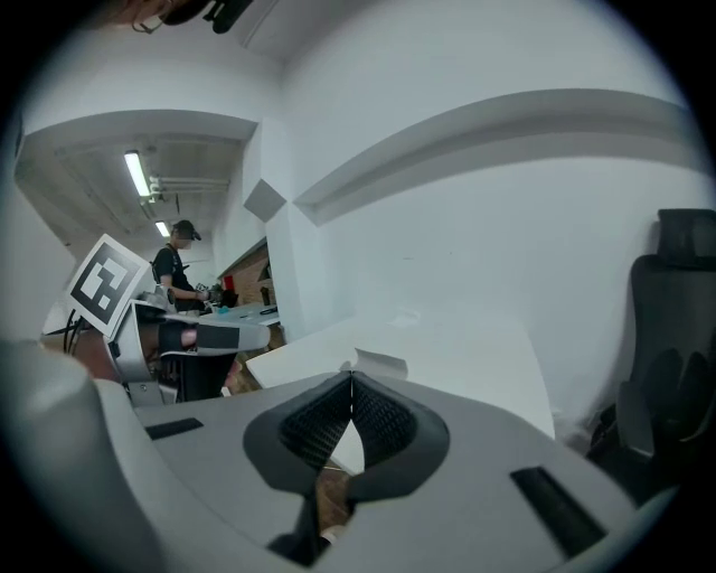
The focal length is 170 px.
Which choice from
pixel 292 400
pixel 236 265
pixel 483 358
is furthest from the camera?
pixel 236 265

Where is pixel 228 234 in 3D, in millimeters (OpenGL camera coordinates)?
(-2158, 878, -2370)

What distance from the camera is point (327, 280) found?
1.068m

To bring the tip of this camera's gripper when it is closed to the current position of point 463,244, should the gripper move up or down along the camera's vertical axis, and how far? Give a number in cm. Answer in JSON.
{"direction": "up", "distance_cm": 20.5}

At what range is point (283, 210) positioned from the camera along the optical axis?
945 millimetres

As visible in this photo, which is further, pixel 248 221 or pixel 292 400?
pixel 248 221

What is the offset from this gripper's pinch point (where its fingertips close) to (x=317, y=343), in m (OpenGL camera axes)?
(-0.155, -0.174, -0.544)

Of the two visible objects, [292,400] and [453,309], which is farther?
[453,309]

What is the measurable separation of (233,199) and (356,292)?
2524 millimetres

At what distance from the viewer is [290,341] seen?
1170 mm

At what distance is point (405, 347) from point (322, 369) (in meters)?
0.271

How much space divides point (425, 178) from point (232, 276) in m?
3.854

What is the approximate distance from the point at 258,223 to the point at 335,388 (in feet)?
5.734

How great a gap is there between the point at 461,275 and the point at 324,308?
0.810m

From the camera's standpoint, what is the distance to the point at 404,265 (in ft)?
2.332

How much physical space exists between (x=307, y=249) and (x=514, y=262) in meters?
1.008

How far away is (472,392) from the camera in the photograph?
10.91 inches

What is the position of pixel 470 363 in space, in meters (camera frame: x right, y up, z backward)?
(0.296, -0.200, -0.372)

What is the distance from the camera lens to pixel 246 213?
64.91 inches

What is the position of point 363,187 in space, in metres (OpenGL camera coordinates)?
(0.028, 0.495, -0.770)

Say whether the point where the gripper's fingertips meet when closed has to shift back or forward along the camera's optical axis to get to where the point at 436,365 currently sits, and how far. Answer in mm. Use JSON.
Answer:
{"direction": "forward", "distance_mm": 294}

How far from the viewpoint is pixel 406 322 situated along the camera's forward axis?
2.368 ft

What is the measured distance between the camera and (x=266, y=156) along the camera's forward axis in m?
0.777

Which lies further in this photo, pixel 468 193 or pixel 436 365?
pixel 468 193

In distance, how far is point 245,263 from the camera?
2.268 m

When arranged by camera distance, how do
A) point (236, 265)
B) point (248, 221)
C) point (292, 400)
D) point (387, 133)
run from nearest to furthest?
point (292, 400) → point (387, 133) → point (248, 221) → point (236, 265)

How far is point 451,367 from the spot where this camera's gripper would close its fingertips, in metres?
0.398
